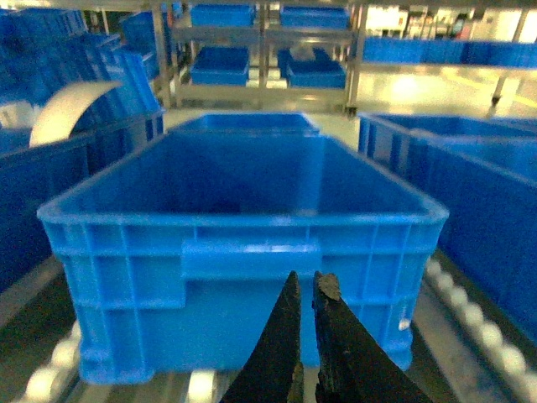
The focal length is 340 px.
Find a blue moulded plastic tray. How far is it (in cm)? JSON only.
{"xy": [179, 243], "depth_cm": 25.0}
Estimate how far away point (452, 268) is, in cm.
50.9
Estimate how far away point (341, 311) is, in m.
0.082
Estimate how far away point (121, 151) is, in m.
0.759
